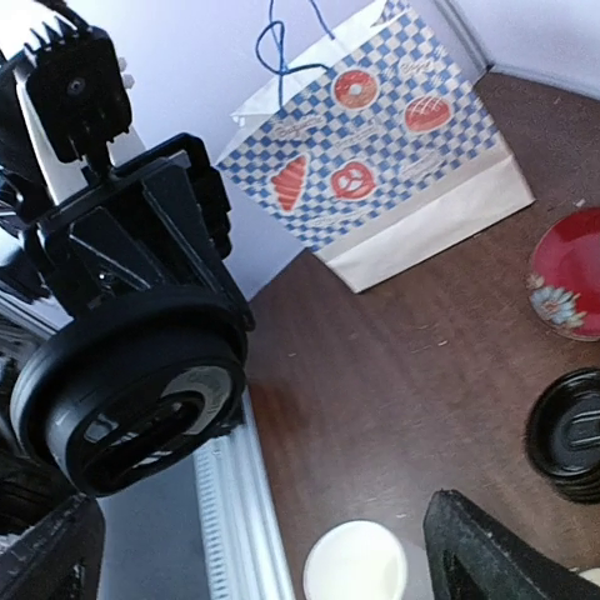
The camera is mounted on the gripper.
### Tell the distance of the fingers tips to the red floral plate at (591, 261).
Looks like 42.9 cm.

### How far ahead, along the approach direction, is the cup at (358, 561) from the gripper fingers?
10.4 cm from the fingertips.

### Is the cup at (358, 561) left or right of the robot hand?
Easy: right.

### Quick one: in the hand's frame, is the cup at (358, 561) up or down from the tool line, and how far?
Move 20.2 cm down.

